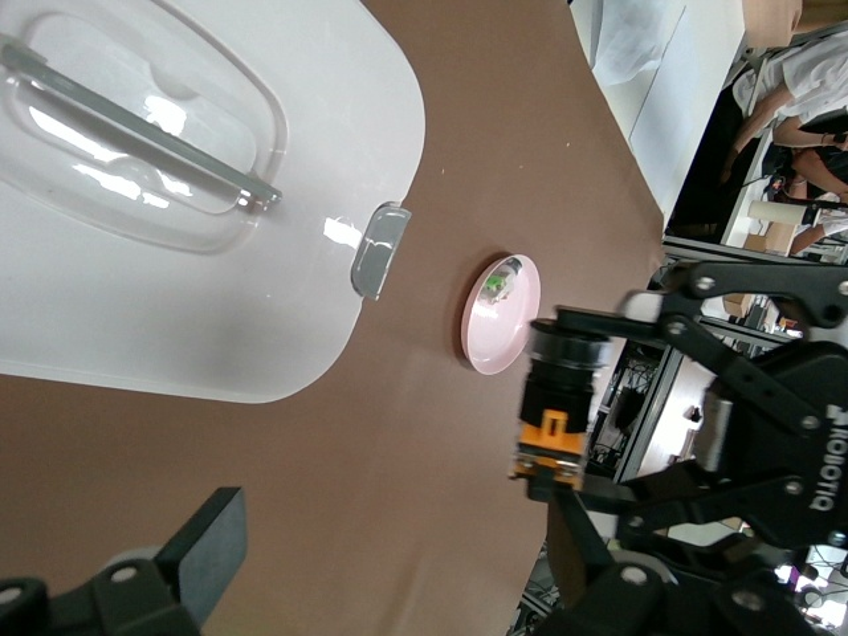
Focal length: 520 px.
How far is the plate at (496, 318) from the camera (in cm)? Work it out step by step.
Physical size ~ 17.5 cm
Edges: (477, 370), (522, 256)
Apparent size = sqrt((522 - 477)**2 + (370 - 256)**2) = 123 px
Depth = focal length * physical size / apparent size = 520 * 17.5 / 123 = 74.0 cm
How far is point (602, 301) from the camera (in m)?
1.07
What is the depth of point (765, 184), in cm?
193.0
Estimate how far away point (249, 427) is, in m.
0.49
